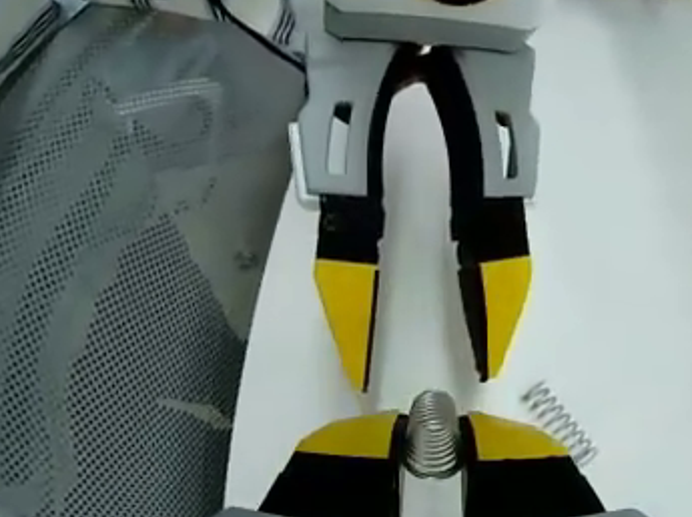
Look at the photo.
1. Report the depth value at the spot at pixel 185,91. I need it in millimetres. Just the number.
264
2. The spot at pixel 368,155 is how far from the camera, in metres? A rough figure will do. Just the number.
0.14
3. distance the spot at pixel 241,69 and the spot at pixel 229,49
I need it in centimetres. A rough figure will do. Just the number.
2
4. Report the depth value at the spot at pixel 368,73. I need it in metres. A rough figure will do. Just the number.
0.14
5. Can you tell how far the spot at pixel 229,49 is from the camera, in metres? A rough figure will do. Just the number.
0.28
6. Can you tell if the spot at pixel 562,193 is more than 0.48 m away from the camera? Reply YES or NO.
NO
